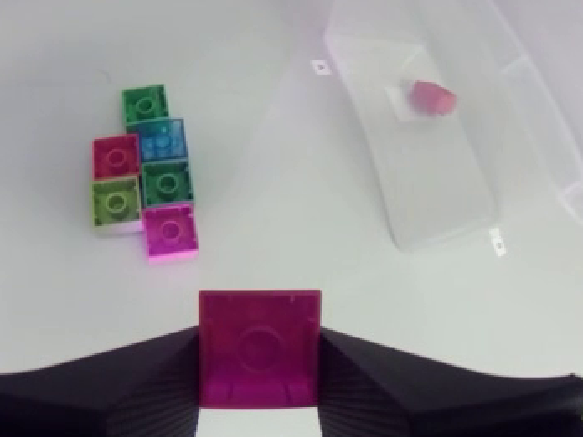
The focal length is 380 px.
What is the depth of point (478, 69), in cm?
38.4
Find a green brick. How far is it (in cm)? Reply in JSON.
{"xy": [166, 176], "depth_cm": 23.8}
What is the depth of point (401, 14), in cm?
38.4
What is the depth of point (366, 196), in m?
0.290
